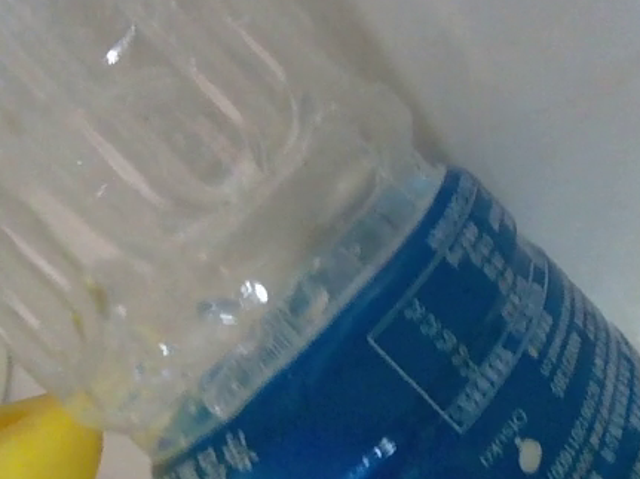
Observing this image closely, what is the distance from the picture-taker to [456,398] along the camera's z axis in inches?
2.66

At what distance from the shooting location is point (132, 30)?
4.56 inches

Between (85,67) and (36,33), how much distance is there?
0.043ft

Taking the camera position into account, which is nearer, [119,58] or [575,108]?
[575,108]

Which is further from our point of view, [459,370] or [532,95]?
[532,95]

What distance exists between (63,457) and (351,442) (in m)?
0.048

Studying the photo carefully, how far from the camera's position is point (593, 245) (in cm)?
10.2

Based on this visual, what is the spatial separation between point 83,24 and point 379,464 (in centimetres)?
10.3

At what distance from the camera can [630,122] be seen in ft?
0.301

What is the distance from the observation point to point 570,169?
98mm

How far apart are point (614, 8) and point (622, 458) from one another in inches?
2.60

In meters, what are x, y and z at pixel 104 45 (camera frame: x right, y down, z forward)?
(-0.043, -0.039, 0.119)

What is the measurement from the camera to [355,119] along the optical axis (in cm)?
10.6

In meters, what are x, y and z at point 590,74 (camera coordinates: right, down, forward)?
(0.044, -0.027, 0.091)

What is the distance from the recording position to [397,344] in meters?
0.069

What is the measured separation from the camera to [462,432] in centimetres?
6.7

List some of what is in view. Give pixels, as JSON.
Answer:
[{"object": "clear blue-labelled bottle", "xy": [404, 408]}]

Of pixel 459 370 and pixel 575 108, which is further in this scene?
pixel 575 108
